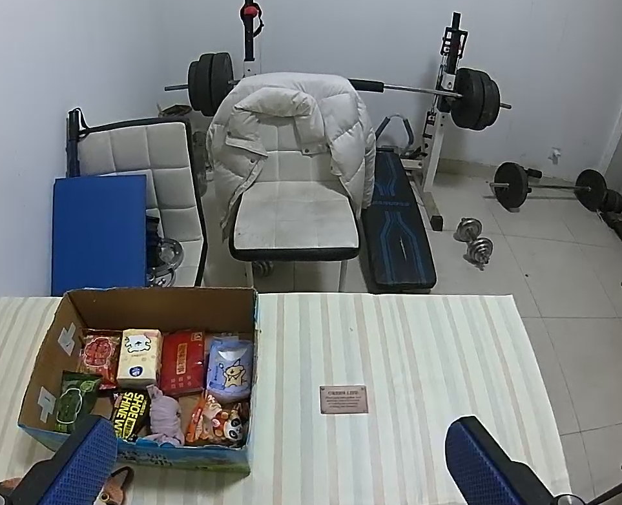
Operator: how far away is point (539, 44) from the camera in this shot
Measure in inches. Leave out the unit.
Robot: 70.1
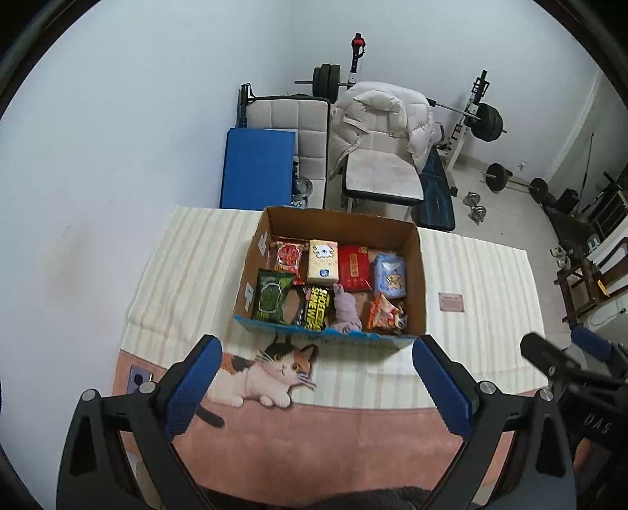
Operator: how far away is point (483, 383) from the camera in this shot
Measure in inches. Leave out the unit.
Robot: 2.6
